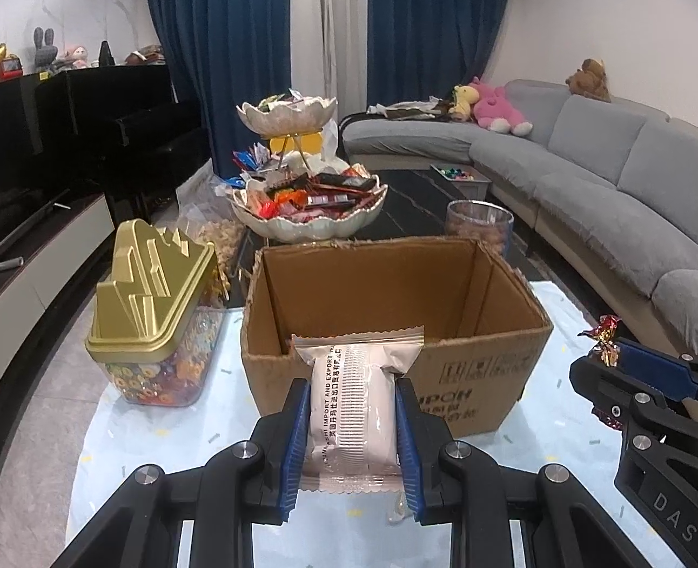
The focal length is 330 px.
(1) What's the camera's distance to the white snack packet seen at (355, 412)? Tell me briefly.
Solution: Roughly 10 cm from the viewpoint.
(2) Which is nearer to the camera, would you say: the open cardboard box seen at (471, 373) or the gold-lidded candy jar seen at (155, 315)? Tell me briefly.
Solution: The open cardboard box is in front.
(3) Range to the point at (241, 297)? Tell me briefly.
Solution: Estimated at 51 cm.
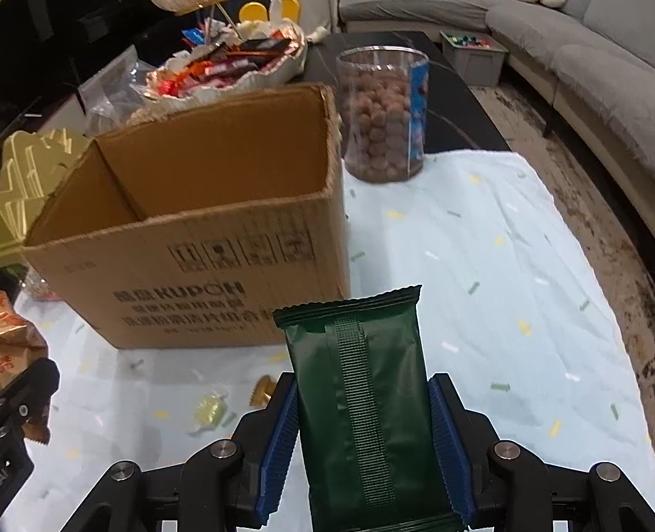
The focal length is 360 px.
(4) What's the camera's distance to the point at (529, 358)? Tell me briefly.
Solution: Roughly 25 cm from the viewpoint.
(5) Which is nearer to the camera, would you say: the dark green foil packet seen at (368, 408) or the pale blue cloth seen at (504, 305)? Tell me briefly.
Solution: The dark green foil packet is in front.
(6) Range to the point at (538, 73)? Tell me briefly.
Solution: Estimated at 106 cm.
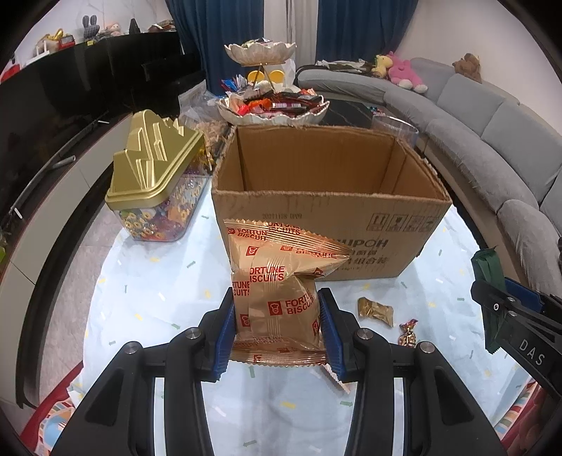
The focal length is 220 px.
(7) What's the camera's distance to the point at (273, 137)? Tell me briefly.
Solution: Roughly 27 cm from the viewpoint.
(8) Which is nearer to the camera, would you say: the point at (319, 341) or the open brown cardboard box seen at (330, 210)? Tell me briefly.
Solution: The point at (319, 341) is in front.
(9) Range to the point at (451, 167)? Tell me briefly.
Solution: Estimated at 84 cm.
